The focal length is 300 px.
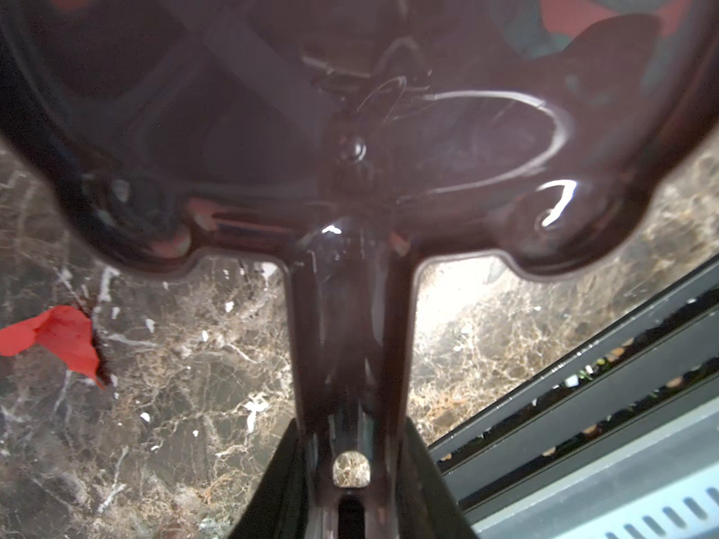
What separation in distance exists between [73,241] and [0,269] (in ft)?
0.207

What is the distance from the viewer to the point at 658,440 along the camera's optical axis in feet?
0.524

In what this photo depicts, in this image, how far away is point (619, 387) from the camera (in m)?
0.157

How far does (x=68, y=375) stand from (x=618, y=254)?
32.8 cm

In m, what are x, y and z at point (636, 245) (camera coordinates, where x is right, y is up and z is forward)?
(0.120, 0.010, 0.135)

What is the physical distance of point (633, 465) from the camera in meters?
0.166

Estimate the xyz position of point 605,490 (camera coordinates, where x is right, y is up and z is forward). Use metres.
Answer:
(0.135, -0.113, 0.173)

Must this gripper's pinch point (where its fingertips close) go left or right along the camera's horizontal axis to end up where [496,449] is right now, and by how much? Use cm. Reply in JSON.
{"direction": "right", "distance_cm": 8.1}

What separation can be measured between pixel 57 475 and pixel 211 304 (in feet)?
0.712

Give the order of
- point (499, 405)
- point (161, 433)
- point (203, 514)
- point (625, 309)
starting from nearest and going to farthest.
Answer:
point (625, 309) < point (499, 405) < point (161, 433) < point (203, 514)

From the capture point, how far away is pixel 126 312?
0.180m

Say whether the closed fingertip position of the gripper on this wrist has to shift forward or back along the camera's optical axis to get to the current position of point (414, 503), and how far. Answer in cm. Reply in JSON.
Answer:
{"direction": "back", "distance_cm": 3.8}

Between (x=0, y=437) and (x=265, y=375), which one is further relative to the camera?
(x=0, y=437)

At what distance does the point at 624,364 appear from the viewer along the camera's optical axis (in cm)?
15.3

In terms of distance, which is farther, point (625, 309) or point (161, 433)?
point (161, 433)

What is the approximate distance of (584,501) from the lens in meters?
0.178

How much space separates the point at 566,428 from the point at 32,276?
0.322 meters

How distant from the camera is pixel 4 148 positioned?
0.513ft

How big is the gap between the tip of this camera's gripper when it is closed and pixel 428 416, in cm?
9.6

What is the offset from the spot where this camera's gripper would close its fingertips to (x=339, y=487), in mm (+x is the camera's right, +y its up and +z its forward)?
(-1, 4, -28)

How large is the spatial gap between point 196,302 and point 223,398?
0.062m

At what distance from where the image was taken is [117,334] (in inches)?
7.32

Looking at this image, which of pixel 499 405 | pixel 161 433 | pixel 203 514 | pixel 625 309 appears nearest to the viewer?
pixel 625 309

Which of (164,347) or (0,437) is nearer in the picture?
(164,347)

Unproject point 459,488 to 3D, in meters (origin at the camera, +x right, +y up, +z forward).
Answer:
(0.060, -0.124, 0.189)

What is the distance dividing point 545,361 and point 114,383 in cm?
26.2

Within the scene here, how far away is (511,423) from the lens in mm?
173
